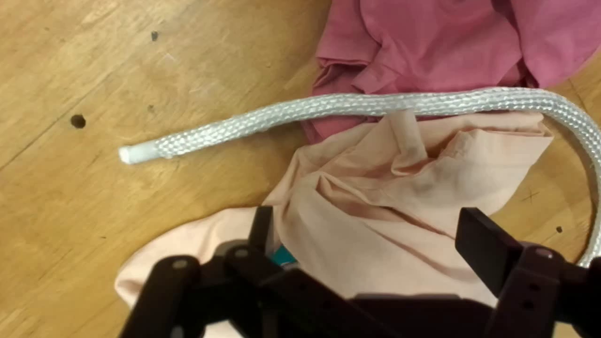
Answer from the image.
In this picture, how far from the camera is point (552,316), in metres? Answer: 0.081 m
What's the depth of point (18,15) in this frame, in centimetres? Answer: 21.7 cm
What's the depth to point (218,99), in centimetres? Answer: 23.8 cm
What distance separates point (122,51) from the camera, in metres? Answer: 0.226 m
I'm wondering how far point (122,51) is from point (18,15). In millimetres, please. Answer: 64 mm
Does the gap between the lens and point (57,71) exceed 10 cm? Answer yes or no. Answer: Yes
